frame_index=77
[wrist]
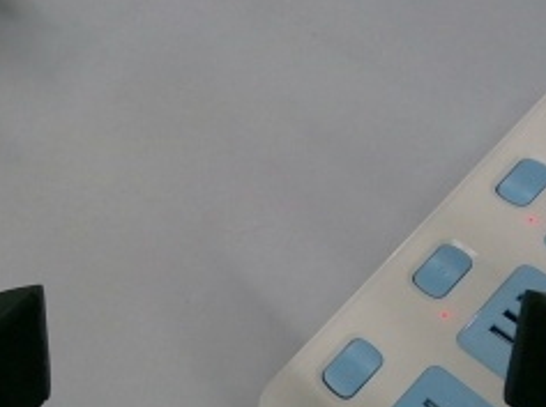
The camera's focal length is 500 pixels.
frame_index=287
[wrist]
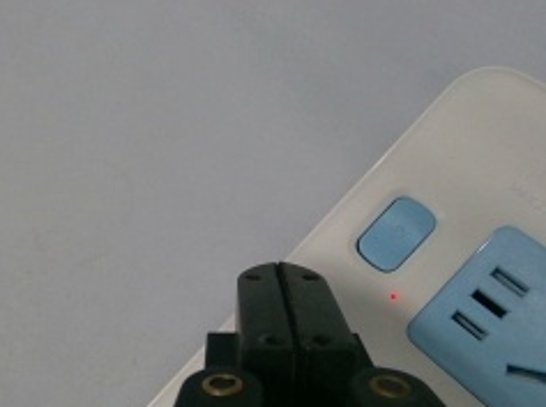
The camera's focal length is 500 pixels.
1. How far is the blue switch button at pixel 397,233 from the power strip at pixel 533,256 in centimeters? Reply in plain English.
I get 2.8 cm.
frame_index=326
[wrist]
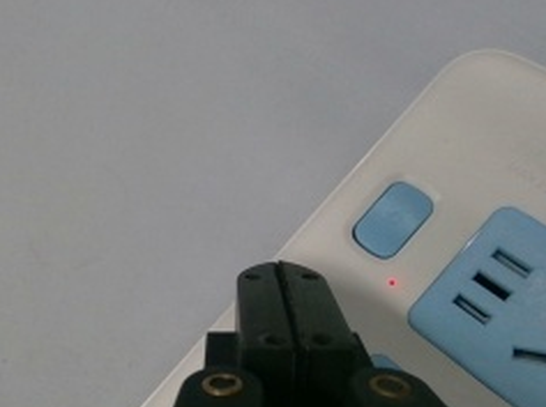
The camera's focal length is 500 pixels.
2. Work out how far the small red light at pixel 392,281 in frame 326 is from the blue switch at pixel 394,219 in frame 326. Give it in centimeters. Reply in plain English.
I'd say 1.4 cm.
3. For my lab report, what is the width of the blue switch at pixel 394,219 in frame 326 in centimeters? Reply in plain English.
I'd estimate 1.1 cm.
